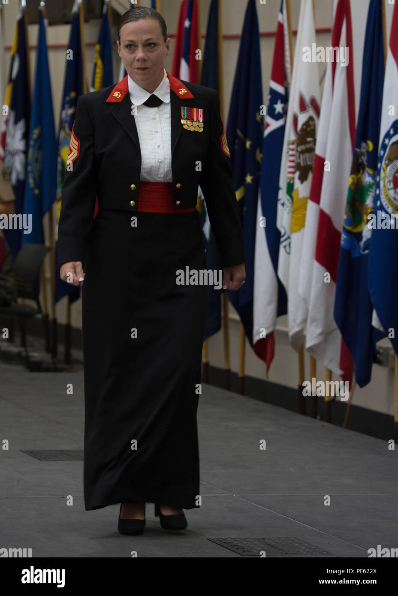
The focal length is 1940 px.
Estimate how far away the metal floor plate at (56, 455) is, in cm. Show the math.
Edges: (22, 453), (83, 453)
True span ≈ 26.6 cm
Apparent span = 83 − 22 = 61 px
Depth = focal length × true span ÷ apparent span = 1940 × 26.6 ÷ 61 = 846.0 cm
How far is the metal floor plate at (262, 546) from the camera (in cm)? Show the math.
Edges: (208, 538), (330, 555)
True span ≈ 37.6 cm
Apparent span = √((330 − 208)² + (555 − 538)²) = 123 px
Depth = focal length × true span ÷ apparent span = 1940 × 37.6 ÷ 123 = 593.0 cm
